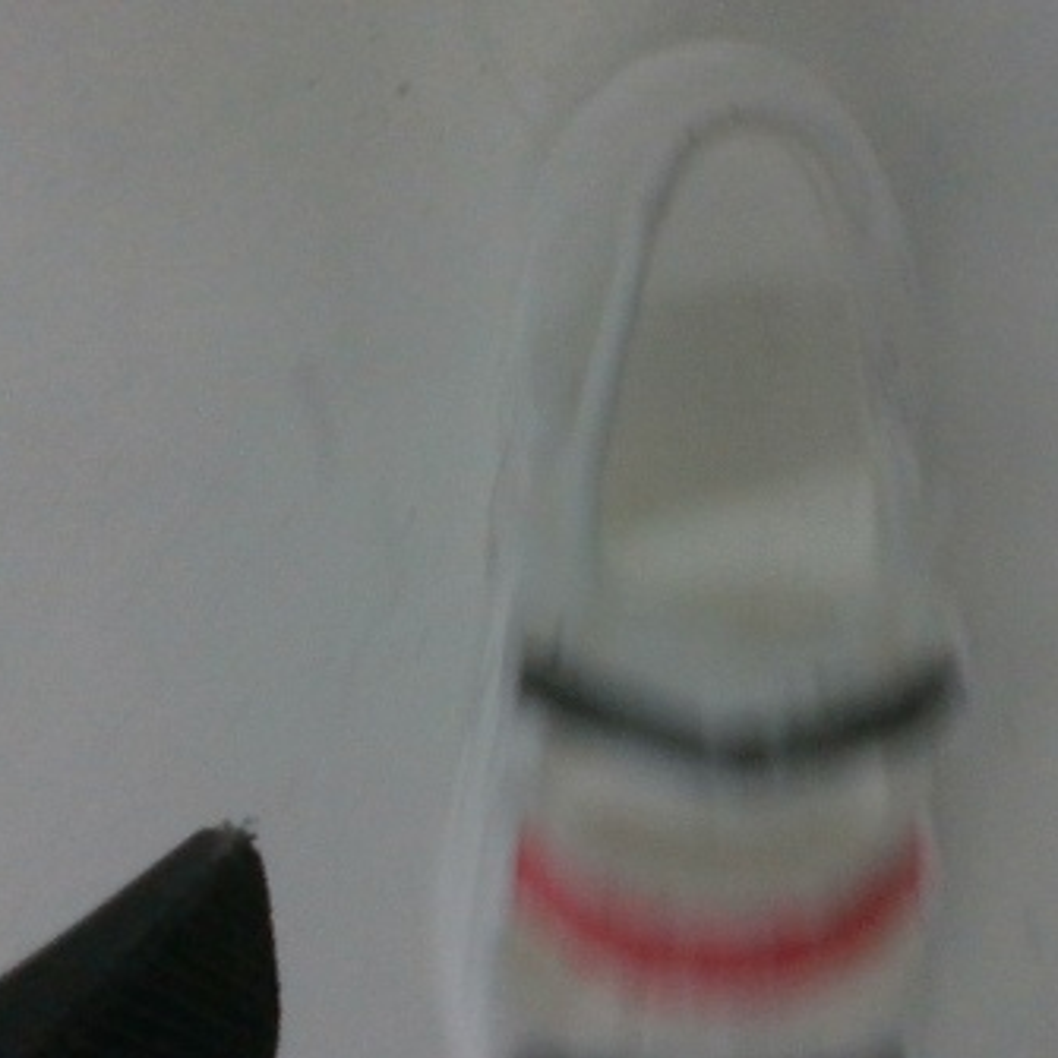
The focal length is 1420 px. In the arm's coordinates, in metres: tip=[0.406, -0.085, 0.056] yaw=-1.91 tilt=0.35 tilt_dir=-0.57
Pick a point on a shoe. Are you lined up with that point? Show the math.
Shoe: at (718, 727)
Spot straight below the gripper: (653, 867)
Gap right in the image ≈ 0.007 m
Gap up in the image ≈ 0.015 m
Image right, in the arm's axes = (cos(yaw), sin(yaw)) = (cos(-1.91), sin(-1.91)) = (-0.333, -0.943)
Image up, in the arm's axes = (-sin(yaw), cos(yaw)) = (0.943, -0.333)
Move = gap right · image right + gap up · image up = 0.007 · (-0.333, -0.943) + 0.015 · (0.943, -0.333) = (0.012, -0.012) m
Target = tip + move = (0.406, -0.085) + (0.012, -0.012) = (0.418, -0.097) m
Distance to move = √(0.012² + (-0.012)²) = 0.017 m
Lined up (within 0.02 m)? 0.017 < 0.02, so yes
